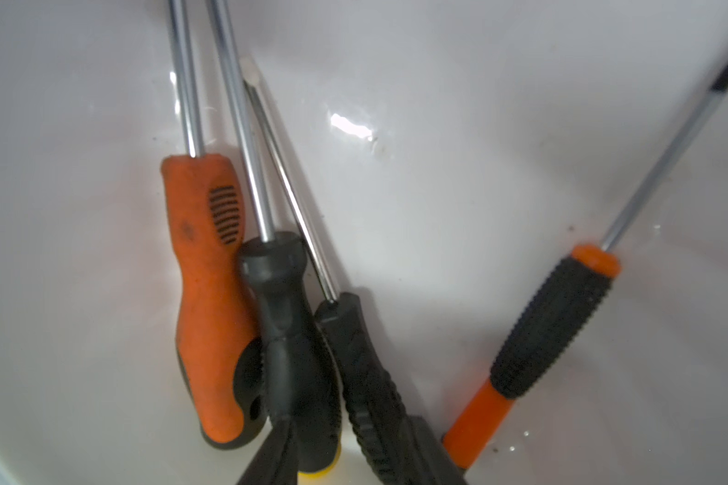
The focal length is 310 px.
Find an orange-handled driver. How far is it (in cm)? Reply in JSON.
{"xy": [218, 343], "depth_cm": 9.9}
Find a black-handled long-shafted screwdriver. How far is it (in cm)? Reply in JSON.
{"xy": [375, 406], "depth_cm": 10.4}
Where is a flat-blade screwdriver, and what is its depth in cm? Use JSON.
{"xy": [571, 293], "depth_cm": 8.3}
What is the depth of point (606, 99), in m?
0.077
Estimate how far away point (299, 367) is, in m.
0.100
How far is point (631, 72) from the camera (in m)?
0.075
